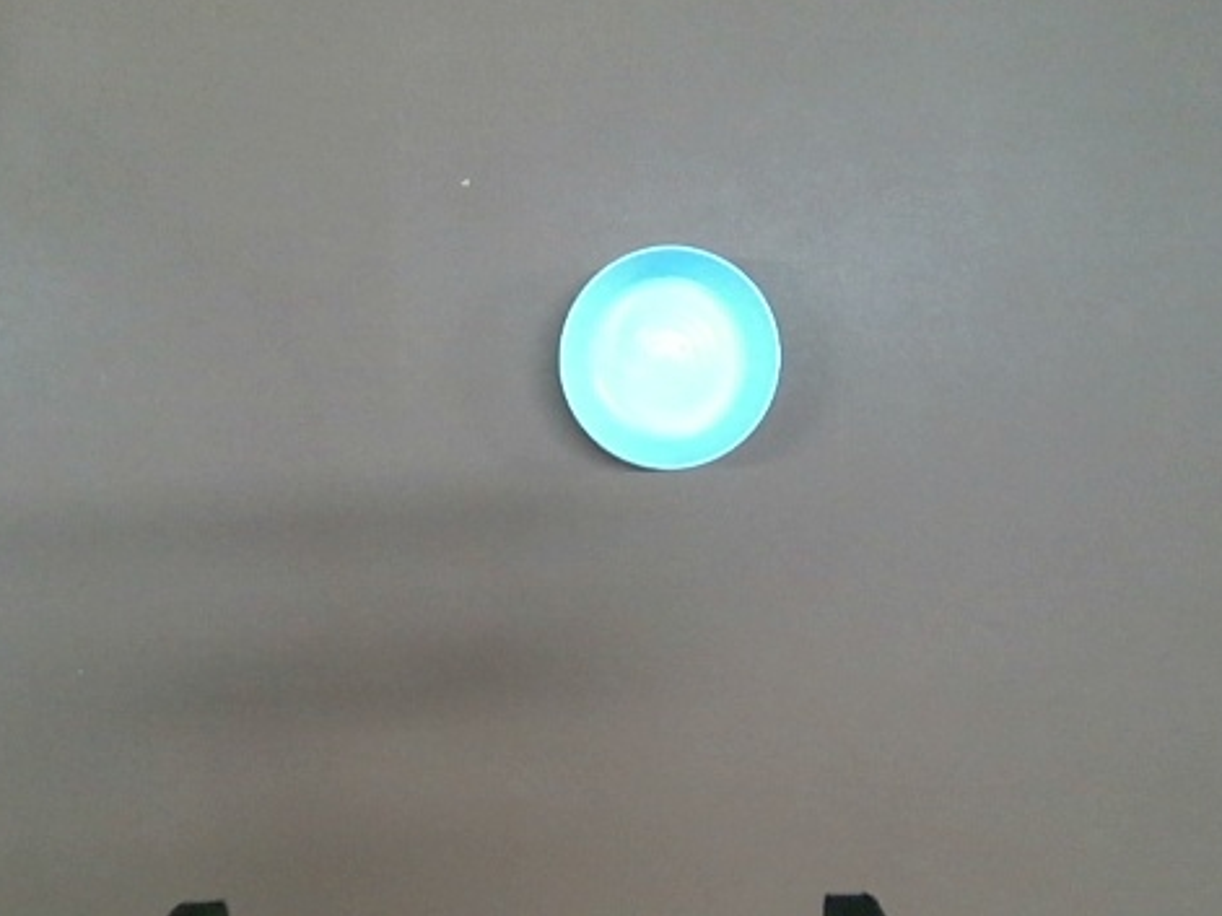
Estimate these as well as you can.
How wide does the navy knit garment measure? not in view
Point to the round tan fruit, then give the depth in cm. not in the image
